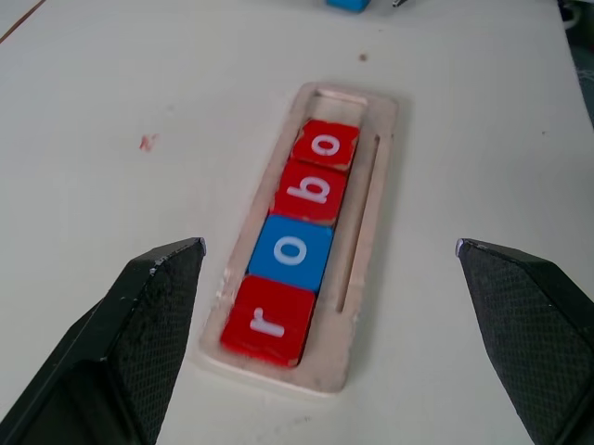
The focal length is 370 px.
- estimated width of the pale wooden tray: 2.3 in
- camera depth of the pale wooden tray: 5.5 in
